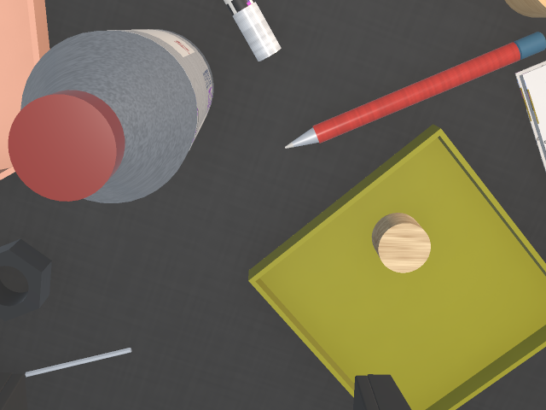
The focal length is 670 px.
What is the distance between the camera and the battery at (253, 27)? (in millimeters) Number only.
351
the depth at the bottle at (89, 133)? (in millimeters) Number only.
182
the pen at (423, 90) vs the point at (192, 402), which is further away
point at (192, 402)
Compute the depth of the tray at (431, 308) in camera coordinates. (in millimeters) Number only.
408
What is the distance between the camera and the point at (431, 219)? (in millimeters) Number only.
393
Distance of the cylinder at (401, 243) from the lens? (in millimeters) Number only.
373
Estimate the camera's range to the point at (82, 201). (in millimeters) Number only.
387
At what distance from the camera does the point at (419, 392) appear? (in millimeters) Number only.
422
